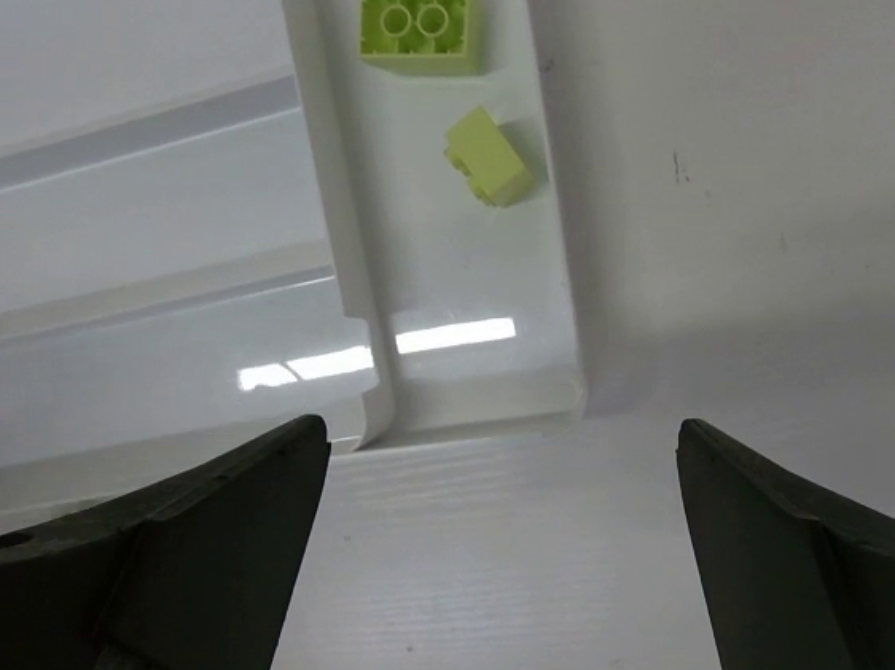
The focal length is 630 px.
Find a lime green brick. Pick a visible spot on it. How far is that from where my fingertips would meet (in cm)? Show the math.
Where the fingertips would meet: pixel (499, 432), depth ≈ 14.9 cm
Lime green brick: pixel (419, 23), depth ≈ 25.8 cm
Forward = object depth - fingertip depth = 25.8 - 14.9 = 10.9 cm
Right of the fingertips ≈ -3.7 cm
Down from the fingertips ≈ -15.6 cm
Distance = sqrt(forward^2 + right^2 + down^2) = sqrt(10.9^2 + (-3.7)^2 + (-15.6)^2) = 19.4 cm
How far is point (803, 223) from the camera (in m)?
0.264
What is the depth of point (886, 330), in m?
0.262
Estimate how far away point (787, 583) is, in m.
0.086
